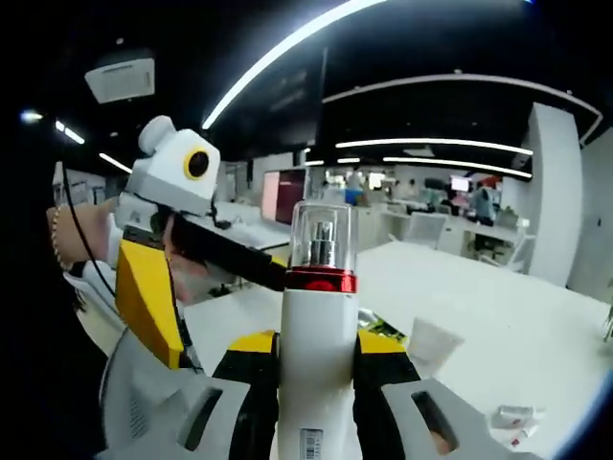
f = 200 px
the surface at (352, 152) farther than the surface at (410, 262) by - 462.5 centimeters
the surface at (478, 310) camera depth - 44.4 centimeters
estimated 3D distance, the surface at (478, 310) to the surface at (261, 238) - 76.4 centimeters
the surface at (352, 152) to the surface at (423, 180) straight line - 219.9 centimeters
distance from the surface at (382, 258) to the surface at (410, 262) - 13.2 centimeters
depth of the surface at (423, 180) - 500.8 centimeters
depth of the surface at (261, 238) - 69.9 centimeters
